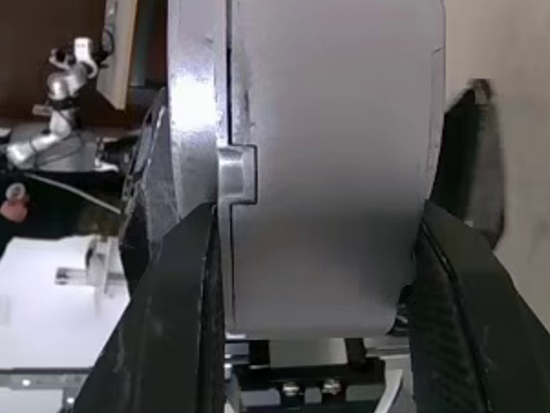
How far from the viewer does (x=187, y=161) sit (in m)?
0.090

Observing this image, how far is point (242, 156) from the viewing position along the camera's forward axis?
83mm

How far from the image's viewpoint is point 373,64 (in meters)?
0.081

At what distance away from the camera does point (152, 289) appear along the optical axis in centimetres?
7.6

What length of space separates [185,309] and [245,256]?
0.69 inches

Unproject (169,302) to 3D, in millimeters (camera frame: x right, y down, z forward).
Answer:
(-11, 10, 75)

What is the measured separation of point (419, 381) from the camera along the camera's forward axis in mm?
88

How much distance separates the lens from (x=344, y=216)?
0.087m

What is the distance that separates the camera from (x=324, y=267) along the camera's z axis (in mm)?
92

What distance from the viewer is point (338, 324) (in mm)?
101

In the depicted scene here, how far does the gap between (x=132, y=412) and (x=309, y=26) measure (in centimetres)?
4.5

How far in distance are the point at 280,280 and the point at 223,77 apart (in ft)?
0.091

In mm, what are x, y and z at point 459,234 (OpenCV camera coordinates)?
(21, 3, 86)

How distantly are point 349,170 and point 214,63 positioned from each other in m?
0.020

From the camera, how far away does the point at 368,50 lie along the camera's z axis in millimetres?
81

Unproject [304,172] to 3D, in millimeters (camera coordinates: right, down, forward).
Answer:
(3, -4, 84)
